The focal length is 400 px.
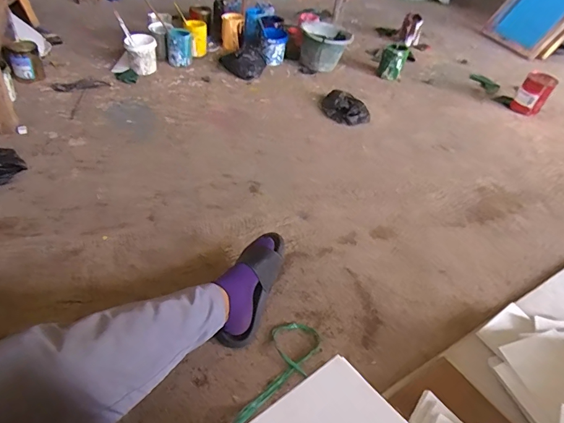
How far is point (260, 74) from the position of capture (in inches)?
63.58

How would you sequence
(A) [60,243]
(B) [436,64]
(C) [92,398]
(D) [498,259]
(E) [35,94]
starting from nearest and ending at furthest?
(C) [92,398] → (A) [60,243] → (D) [498,259] → (E) [35,94] → (B) [436,64]

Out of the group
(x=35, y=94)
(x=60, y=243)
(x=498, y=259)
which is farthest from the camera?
(x=35, y=94)

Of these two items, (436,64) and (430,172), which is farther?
(436,64)

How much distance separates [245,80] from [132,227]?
2.744 feet

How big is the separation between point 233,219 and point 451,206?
655mm

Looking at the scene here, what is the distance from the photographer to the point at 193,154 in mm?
1265

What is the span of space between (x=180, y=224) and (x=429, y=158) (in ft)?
2.811

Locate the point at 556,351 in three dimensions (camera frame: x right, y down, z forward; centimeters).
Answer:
(49.6, 25.5, 79.1)

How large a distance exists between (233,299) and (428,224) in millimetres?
629

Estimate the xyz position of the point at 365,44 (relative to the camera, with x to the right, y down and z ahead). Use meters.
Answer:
(0.396, -0.802, 1.949)

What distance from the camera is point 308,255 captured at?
3.439ft

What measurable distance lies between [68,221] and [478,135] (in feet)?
4.565

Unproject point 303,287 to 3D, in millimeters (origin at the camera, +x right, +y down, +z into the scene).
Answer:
(48, 183, 969)

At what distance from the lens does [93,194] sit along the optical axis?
3.526ft

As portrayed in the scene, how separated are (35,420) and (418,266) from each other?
886 millimetres

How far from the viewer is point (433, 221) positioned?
1.191 meters

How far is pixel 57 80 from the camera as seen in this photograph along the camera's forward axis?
137.5 centimetres

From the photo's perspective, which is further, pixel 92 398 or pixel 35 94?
pixel 35 94

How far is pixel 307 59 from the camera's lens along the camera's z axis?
66.27 inches

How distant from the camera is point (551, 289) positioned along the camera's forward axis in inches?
40.78

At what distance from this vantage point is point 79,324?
594 millimetres

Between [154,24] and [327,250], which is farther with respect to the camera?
[154,24]
